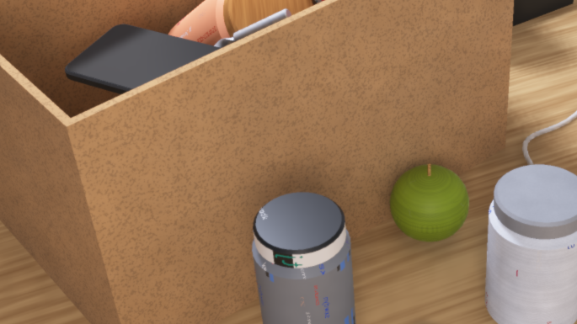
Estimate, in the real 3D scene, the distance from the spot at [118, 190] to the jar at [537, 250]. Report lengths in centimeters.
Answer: 27.4 centimetres
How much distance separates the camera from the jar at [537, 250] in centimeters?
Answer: 67.7 centimetres
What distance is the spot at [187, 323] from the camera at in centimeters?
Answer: 75.3 centimetres
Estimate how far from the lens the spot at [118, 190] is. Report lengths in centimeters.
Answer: 65.3 centimetres
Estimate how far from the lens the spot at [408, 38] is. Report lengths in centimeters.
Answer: 75.8 centimetres
